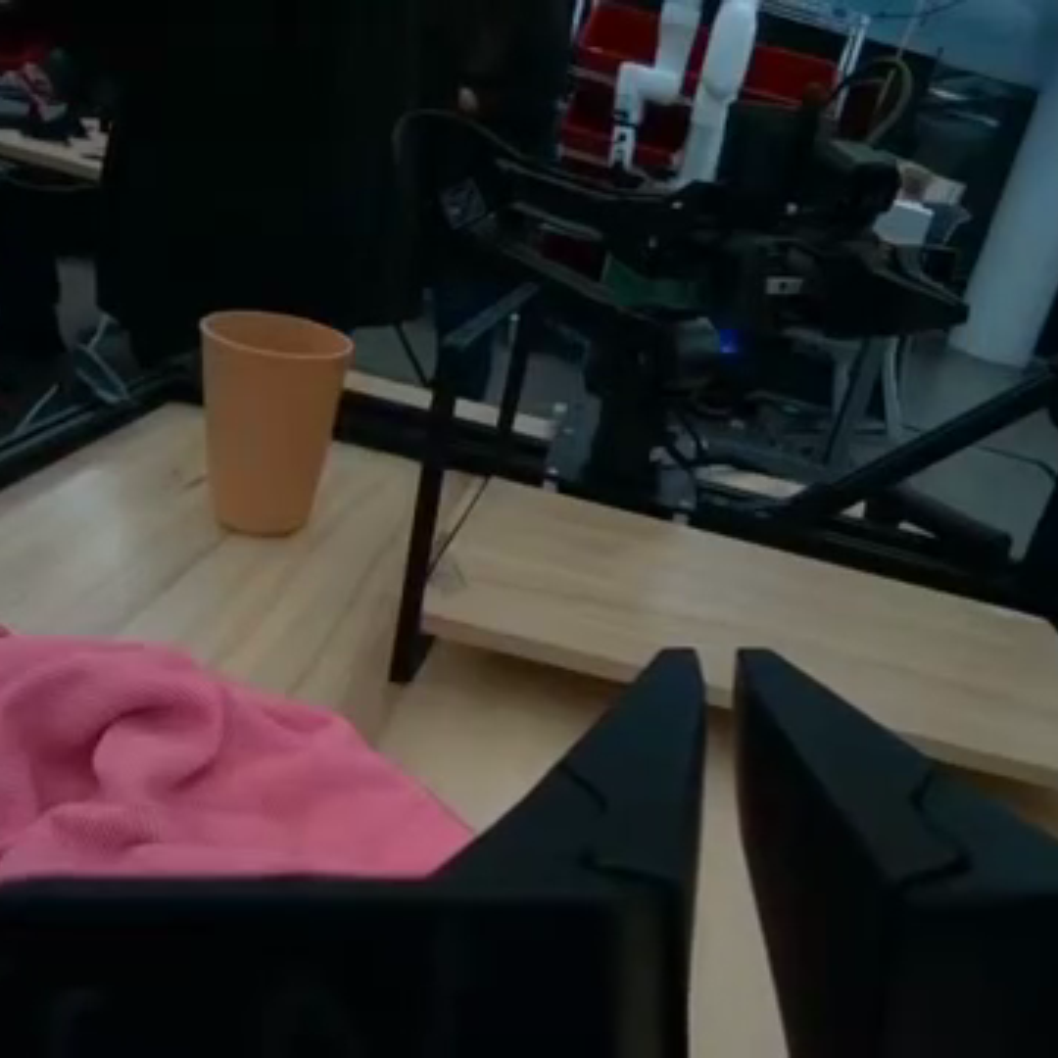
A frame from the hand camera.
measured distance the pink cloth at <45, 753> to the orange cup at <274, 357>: 10.1 in
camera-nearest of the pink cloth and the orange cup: the pink cloth
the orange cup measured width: 2.8 in
